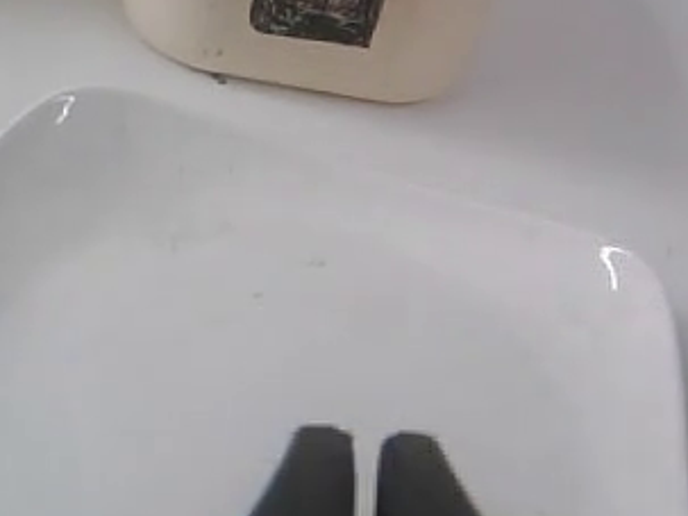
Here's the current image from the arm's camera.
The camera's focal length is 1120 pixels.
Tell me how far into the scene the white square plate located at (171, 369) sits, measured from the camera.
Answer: I'd estimate 34.5 cm.
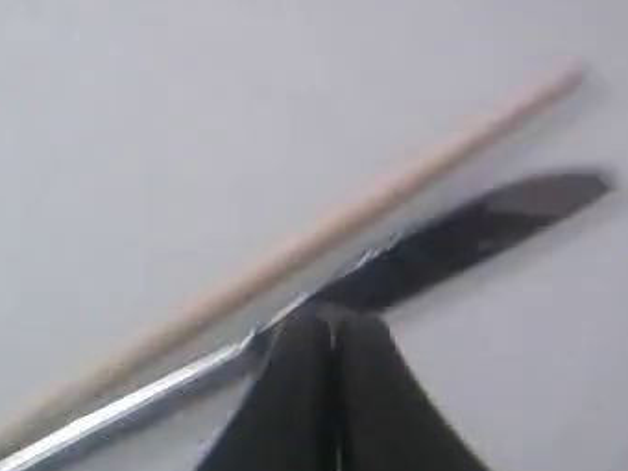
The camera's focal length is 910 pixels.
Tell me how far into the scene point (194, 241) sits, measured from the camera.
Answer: I'd estimate 25.4 cm.
